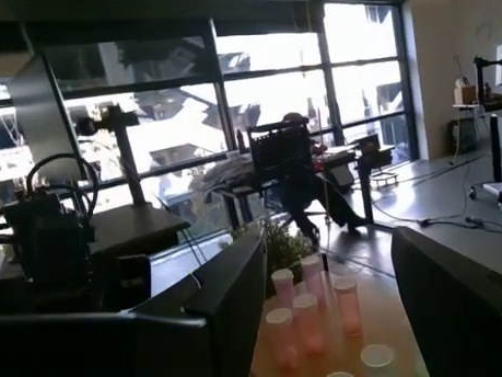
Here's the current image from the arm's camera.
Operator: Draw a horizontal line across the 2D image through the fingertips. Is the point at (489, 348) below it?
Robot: Yes.
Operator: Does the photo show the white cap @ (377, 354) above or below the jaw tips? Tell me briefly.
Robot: In the photo, the white cap @ (377, 354) is below the jaw tips.
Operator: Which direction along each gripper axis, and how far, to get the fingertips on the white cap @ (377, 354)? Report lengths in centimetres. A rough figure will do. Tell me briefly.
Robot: Estimate: 5cm right, 17cm down and 12cm forward.
